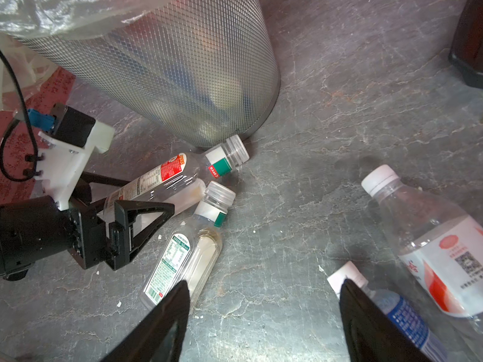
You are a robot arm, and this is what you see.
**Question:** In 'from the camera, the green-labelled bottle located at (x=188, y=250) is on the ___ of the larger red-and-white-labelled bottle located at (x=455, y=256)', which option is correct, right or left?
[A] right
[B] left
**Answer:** [B] left

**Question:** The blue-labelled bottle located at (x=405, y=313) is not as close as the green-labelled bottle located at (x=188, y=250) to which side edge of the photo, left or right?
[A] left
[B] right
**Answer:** [A] left

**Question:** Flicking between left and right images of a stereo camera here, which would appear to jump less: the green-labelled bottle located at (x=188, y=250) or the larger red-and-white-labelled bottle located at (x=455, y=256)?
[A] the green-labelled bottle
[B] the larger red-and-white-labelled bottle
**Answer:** [A] the green-labelled bottle

